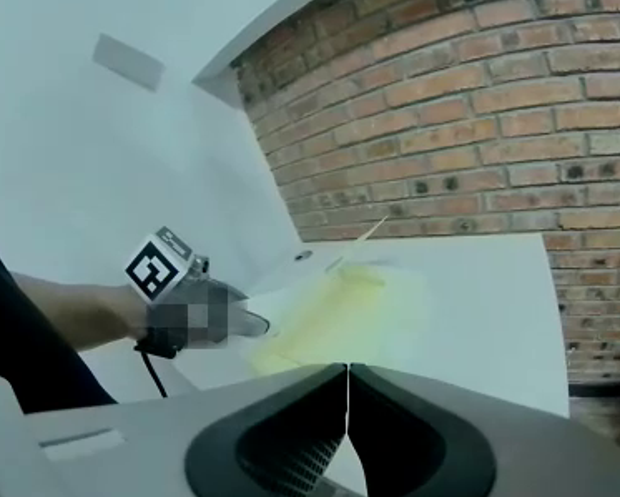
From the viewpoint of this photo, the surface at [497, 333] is 12.6 inches away.
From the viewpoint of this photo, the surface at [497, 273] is 16.6 inches away.
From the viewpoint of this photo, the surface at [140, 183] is 28.2 inches away.
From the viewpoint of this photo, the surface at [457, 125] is 18.1 inches away.
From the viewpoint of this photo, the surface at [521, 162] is 16.3 inches away.
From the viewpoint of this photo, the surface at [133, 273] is 10.7 inches away.
